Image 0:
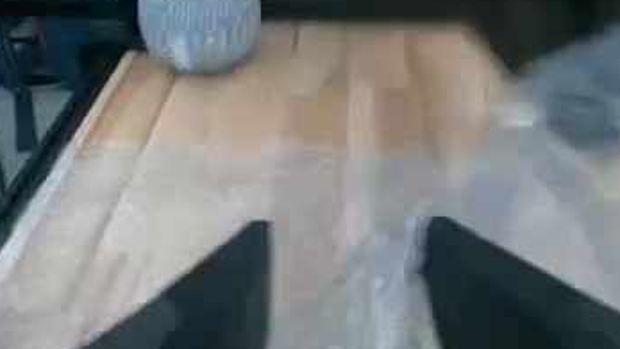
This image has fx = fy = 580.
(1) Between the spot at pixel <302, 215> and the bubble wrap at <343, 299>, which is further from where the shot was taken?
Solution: the spot at pixel <302, 215>
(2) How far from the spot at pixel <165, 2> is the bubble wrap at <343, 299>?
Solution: 268 mm
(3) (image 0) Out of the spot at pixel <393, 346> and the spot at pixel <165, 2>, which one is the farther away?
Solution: the spot at pixel <165, 2>
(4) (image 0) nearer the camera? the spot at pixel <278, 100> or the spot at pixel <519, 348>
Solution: the spot at pixel <519, 348>
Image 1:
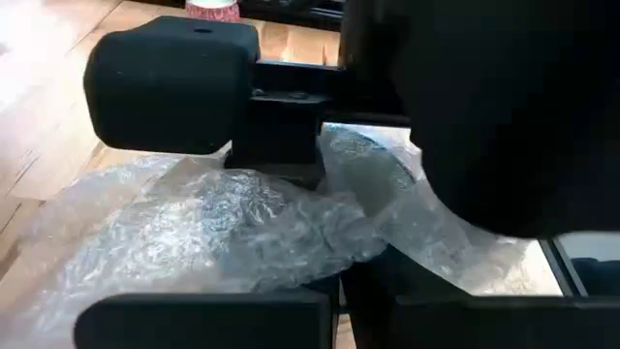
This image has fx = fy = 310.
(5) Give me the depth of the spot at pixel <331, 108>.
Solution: 96 mm
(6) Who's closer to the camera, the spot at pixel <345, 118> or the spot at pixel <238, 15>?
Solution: the spot at pixel <345, 118>
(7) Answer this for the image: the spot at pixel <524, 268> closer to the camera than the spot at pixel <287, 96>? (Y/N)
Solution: N
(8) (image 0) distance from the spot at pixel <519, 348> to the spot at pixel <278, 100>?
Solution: 377 mm
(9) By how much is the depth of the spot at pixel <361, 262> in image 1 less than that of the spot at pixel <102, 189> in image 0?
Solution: 285 mm
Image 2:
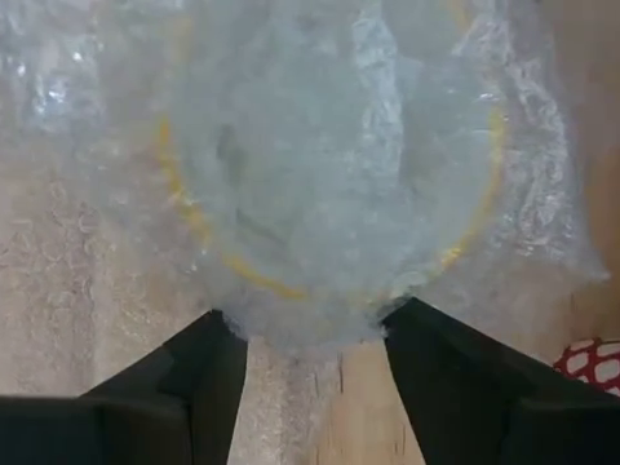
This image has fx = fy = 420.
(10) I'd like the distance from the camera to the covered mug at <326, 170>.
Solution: 124 mm
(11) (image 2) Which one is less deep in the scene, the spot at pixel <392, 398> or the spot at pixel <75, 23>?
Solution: the spot at pixel <75, 23>
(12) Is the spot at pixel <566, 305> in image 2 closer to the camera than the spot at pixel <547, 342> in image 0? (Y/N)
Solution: N
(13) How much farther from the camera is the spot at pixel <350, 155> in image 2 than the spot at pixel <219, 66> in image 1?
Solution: 56 mm
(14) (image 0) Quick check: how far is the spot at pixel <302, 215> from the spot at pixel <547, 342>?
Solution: 279 mm
